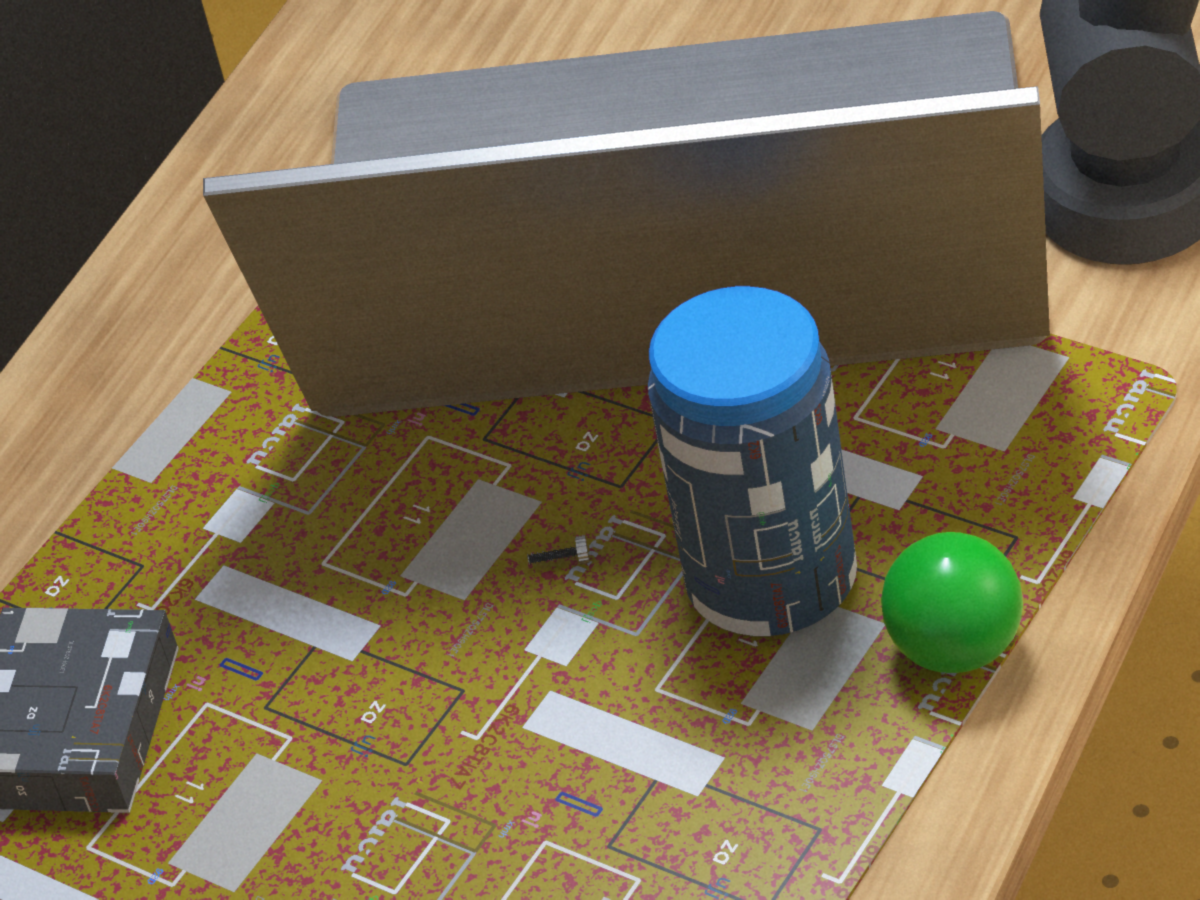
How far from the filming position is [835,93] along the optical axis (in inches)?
64.81

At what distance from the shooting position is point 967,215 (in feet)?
4.64

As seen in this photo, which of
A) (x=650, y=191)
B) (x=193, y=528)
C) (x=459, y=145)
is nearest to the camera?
(x=650, y=191)

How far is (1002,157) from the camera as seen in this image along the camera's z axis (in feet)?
4.50

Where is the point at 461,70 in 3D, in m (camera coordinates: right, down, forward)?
(-0.068, -0.186, 1.699)

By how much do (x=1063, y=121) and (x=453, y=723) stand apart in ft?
1.22

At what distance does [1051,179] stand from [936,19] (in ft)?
0.51

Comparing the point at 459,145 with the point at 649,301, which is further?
the point at 459,145

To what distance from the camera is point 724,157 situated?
4.467 feet

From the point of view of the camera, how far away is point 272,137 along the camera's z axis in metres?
1.71

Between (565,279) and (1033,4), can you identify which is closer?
(565,279)

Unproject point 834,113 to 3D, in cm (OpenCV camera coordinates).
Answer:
(9.1, -13.1, 134.5)

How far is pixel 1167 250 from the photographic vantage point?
154.8cm

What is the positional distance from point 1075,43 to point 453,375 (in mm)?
307

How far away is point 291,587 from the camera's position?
1.49 meters

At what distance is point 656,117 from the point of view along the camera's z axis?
1653 millimetres

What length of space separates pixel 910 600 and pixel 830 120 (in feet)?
0.63

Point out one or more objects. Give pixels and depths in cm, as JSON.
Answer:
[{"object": "box", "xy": [79, 704], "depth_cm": 142.4}, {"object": "ball", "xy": [952, 602], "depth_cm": 136.3}]
